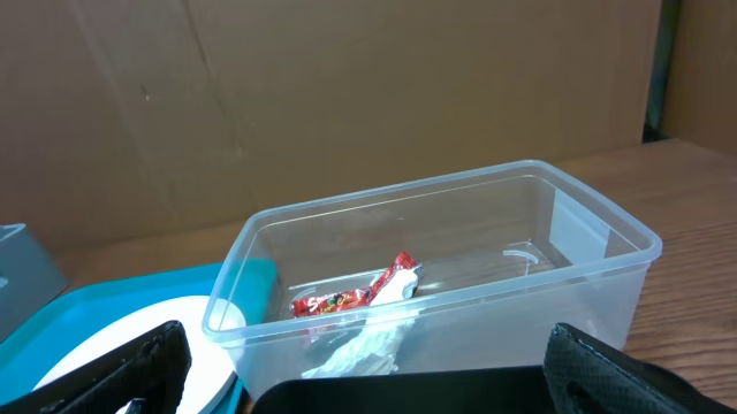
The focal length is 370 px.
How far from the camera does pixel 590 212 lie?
0.308 meters

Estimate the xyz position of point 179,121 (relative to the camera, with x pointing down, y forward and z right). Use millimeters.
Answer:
(-127, 560, -281)

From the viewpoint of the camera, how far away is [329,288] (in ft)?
1.373

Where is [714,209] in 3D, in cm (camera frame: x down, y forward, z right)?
(0.5, 41.6, 39.3)

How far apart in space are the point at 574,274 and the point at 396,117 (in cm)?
39.9

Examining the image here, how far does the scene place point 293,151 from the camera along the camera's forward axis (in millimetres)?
592

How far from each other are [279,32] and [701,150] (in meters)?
0.642

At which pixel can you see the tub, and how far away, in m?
(461, 265), 0.413 m

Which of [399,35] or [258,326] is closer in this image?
[258,326]

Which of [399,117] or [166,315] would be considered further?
[399,117]

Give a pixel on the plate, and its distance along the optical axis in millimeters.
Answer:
(175,311), 395 millimeters

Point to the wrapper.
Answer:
[358, 292]

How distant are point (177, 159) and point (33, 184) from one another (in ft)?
0.782

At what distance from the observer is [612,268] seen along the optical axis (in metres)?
0.229

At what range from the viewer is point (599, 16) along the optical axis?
0.532 m

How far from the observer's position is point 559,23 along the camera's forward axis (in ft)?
1.748

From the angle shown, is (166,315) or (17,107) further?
(17,107)

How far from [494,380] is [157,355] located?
0.220m

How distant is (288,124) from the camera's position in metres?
0.573

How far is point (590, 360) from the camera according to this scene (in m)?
0.077
